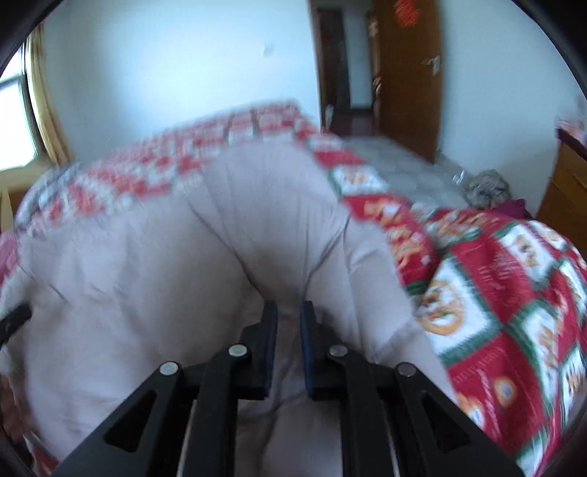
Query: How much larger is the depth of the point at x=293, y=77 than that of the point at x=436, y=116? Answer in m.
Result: 0.28 m
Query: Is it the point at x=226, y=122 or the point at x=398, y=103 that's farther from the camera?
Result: the point at x=398, y=103
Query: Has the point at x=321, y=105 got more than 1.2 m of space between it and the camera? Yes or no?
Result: yes
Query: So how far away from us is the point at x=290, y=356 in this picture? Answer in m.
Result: 0.14 m
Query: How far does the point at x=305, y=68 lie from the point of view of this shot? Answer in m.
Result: 1.56 m
